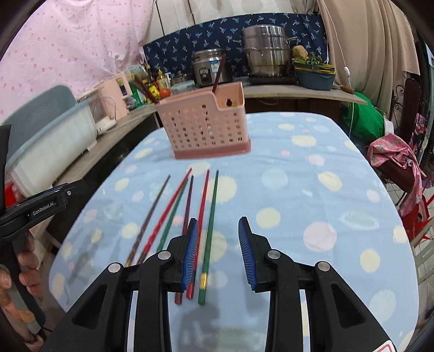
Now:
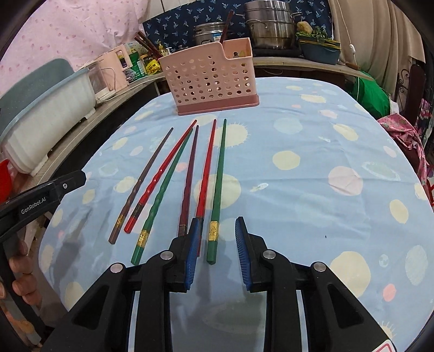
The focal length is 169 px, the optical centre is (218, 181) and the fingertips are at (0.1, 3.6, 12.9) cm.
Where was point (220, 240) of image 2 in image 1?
[209, 289]
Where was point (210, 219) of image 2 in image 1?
[201, 270]
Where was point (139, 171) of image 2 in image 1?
[141, 220]
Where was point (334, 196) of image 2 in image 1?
[306, 253]
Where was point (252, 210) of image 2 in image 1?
[235, 265]
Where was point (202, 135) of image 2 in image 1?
[196, 187]
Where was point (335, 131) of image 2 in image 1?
[319, 183]
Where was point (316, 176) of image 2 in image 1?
[292, 233]
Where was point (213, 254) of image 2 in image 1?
[203, 299]
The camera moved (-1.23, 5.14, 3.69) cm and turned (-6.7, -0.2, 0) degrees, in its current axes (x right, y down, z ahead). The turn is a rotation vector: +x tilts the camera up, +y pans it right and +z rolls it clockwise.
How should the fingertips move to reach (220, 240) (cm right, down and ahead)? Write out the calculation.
Same point in image 1: (209, 289)
Lens distortion: too large to triangulate
Estimated depth: about 14.5 cm
Right of the camera: about 0.2 cm
Down from the camera: about 5.3 cm
Offset = (right, down, depth) - fingertips = (0.2, 5.3, 14.5) - (0.1, 3.6, 12.9) = (0.1, 1.7, 1.6) cm
Between the fingers? no
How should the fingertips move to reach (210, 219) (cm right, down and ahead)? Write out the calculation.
Same point in image 1: (201, 270)
Lens distortion: too large to triangulate
Estimated depth: about 16.3 cm
Right of the camera = (x - centre x) * depth / focal length = (210 - 218) * 16.3 / 169 = -0.8 cm
Down from the camera = (y - centre y) * depth / focal length = (219 - 181) * 16.3 / 169 = 3.7 cm
Offset = (right, down, depth) - fingertips = (-0.8, 3.7, 16.3) - (0.1, 3.6, 12.9) = (-0.9, 0.1, 3.4) cm
Between the fingers? no
